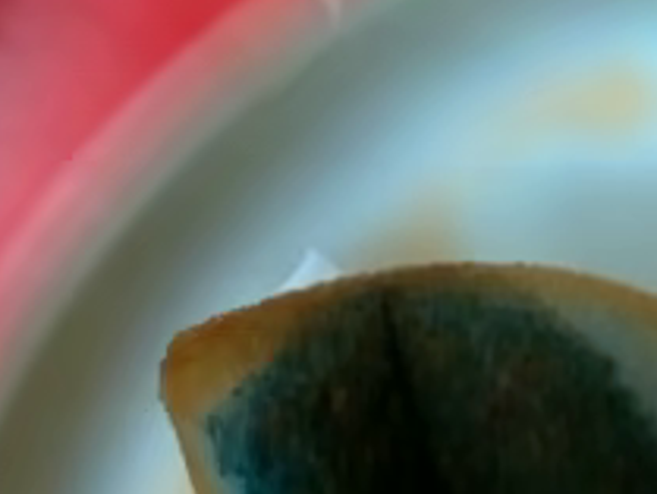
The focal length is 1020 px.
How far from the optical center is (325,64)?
0.359 feet

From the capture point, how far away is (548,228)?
10.8 centimetres

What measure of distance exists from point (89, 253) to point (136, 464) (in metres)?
0.02

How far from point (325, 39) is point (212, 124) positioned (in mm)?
15

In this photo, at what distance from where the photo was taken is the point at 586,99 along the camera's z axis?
4.29 inches

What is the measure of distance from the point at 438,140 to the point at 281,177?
0.02m

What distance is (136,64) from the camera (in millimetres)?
109

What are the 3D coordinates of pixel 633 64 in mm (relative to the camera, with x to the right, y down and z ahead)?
(33, -20, 109)

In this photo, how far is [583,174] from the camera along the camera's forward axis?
0.11 m

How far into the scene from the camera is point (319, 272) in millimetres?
108

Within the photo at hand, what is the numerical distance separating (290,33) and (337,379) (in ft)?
0.14

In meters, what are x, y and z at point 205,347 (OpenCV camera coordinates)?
(-0.011, 0.010, 0.099)

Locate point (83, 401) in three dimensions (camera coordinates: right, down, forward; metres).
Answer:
(-0.024, 0.016, 0.107)

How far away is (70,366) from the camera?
0.11 m

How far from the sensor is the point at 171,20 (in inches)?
4.31

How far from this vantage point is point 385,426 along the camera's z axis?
0.08 m

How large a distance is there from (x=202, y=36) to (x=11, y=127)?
21 mm
